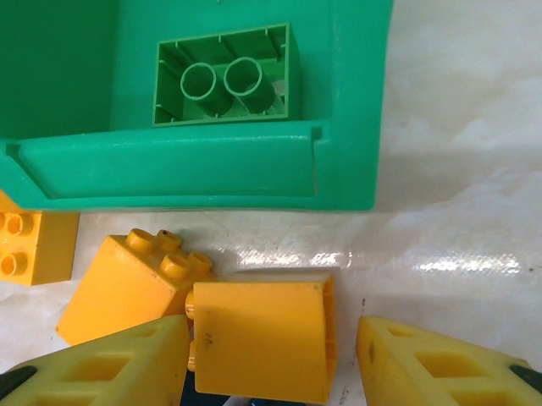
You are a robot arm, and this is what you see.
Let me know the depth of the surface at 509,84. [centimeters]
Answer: 10.9 cm
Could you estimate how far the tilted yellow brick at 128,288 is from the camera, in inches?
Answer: 4.1 in
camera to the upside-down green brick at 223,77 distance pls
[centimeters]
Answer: 11.0 cm
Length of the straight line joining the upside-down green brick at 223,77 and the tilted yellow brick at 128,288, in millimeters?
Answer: 75 mm
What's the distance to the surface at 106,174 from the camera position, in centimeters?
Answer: 10.1 cm
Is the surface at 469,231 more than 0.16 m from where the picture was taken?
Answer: No
